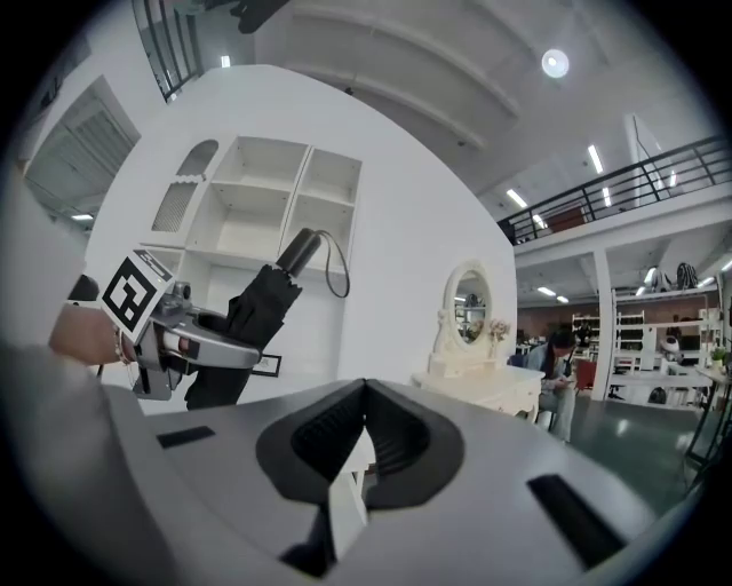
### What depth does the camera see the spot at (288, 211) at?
About 62.3 centimetres

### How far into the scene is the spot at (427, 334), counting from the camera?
About 108.3 centimetres

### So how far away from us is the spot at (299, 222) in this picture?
About 84.8 centimetres

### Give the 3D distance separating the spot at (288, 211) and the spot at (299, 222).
About 23.5 centimetres

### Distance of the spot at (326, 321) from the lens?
About 87.1 centimetres

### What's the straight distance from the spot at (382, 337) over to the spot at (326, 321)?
About 32.9 centimetres

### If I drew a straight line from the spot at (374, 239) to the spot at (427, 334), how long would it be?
About 69.2 centimetres

